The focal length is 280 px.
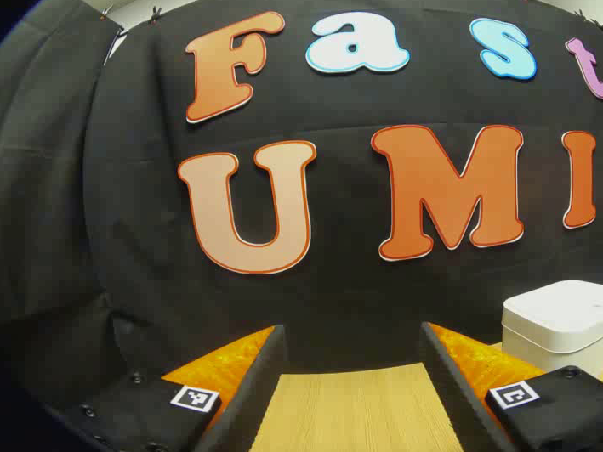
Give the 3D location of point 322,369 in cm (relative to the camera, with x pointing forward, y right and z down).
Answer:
(55.2, 3.4, 37.8)

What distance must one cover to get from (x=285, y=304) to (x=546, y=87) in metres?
0.889

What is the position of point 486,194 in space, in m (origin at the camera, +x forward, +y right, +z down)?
(0.451, 0.367, -0.068)

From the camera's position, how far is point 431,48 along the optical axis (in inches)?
17.60

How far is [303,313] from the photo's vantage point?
1.759 feet

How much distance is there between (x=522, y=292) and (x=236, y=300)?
0.646 m

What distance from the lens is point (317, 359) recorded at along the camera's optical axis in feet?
1.796

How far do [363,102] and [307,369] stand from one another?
677 millimetres

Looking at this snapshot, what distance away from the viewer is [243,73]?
0.526 meters

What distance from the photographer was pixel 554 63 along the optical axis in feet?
1.209

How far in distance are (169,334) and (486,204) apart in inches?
31.27

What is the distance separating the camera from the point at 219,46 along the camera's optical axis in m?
0.534

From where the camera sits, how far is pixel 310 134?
1.661ft

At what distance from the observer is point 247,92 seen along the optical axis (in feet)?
1.722

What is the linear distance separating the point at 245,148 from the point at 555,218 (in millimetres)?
718

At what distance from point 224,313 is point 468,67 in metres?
0.844

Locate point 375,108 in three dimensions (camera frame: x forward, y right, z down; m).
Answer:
(0.481, 0.140, -0.267)

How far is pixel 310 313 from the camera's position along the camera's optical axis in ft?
1.751
